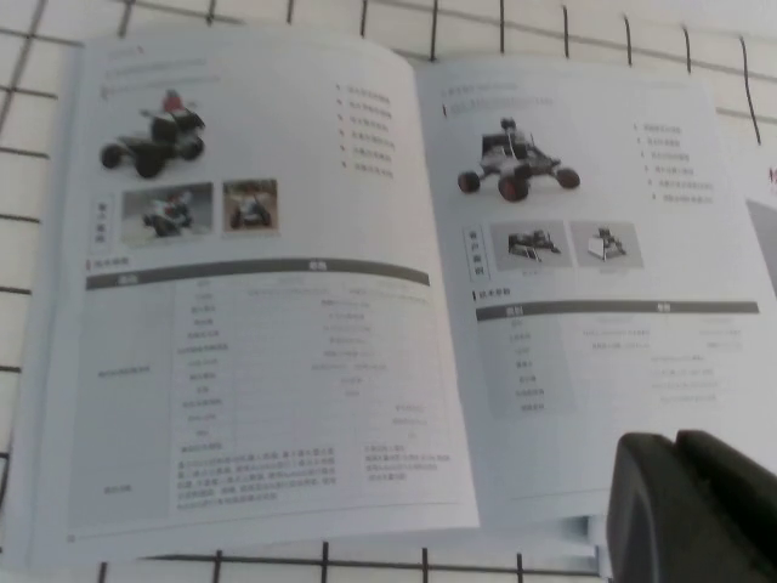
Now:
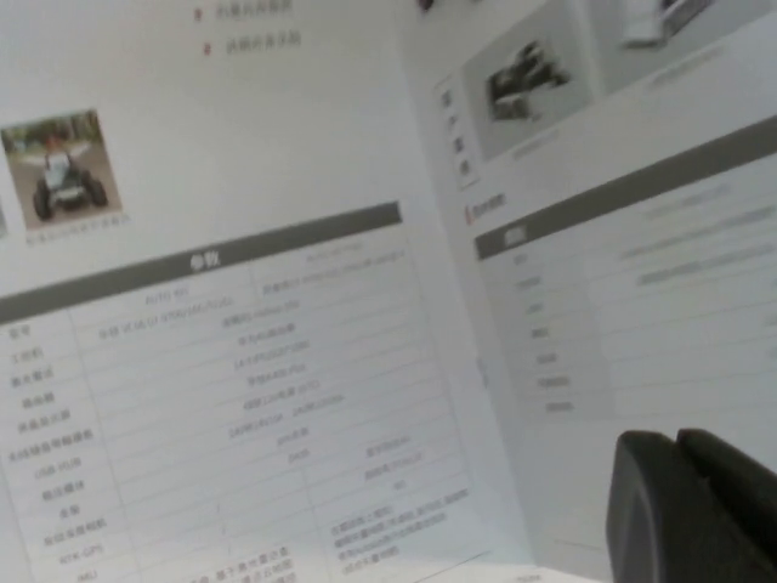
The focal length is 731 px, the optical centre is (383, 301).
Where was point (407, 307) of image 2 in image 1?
[428, 329]
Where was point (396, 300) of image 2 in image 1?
[421, 323]
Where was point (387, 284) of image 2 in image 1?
[416, 312]
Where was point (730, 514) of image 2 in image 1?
on the gripper
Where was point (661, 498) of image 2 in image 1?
on the gripper
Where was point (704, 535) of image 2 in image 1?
on the gripper
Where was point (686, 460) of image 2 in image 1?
on the gripper
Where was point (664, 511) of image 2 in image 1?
on the gripper
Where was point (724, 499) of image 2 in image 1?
on the gripper
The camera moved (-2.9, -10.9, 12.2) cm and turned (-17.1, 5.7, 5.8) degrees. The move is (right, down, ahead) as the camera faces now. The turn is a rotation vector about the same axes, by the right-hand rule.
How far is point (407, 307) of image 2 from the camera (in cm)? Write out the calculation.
Match in image 1: (428, 329)
Lens distortion: small
Corrected for the turn = (428, 329) rotated by (17.1, -5.7, -5.8) degrees = (346, 106)
Parallax in y = 106 - 307 = -201 px
Pixels from centre = 106 - 301 = -195 px
Depth = (focal length * move down - pixels from centre * move ahead) / parallax = (731 * (-10.9) - (-195) * 12.2) / (-201) = (-7967.9 - (-2379)) / (-201) = -5588.9 / (-201) = 27.8 cm
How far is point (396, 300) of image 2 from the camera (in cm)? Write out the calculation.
Match in image 1: (421, 323)
Lens distortion: small
Corrected for the turn = (421, 323) rotated by (17.1, -5.7, -5.8) degrees = (339, 100)
Parallax in y = 100 - 300 = -200 px
Pixels from centre = 100 - 301 = -201 px
Depth = (focal length * move down - pixels from centre * move ahead) / parallax = (731 * (-10.9) - (-201) * 12.2) / (-200) = (-7967.9 - (-2452.2)) / (-200) = -5515.7 / (-200) = 27.6 cm
